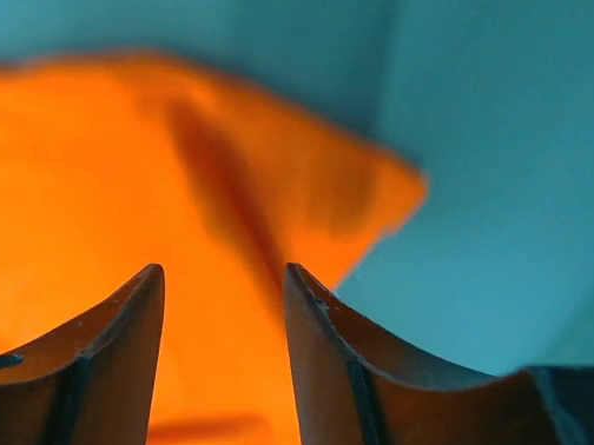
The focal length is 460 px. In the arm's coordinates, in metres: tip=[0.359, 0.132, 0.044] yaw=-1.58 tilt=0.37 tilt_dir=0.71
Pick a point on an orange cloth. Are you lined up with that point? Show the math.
Orange cloth: pixel (20, 188)
Spot straight below the gripper: (243, 220)
Gap right in the picture ≈ -0.095 m
Gap up in the picture ≈ -0.002 m
Picture right, in the arm's axes = (cos(yaw), sin(yaw)) = (cos(-1.58), sin(-1.58)) = (-0.009, -1.000)
Picture up, in the arm's axes = (-sin(yaw), cos(yaw)) = (1.000, -0.009)
Move = gap right × picture right + gap up × picture up = -0.095 × (-0.009, -1.000) + (-0.002) × (1.000, -0.009) = (-0.001, 0.095) m
Goal = tip + move = (0.359, 0.132) + (-0.001, 0.095) = (0.358, 0.227) m
Length of the move = √((-0.001)² + 0.095²) = 0.095 m
Lined up (within 0.02 m)? 0.095 ≥ 0.02, so no
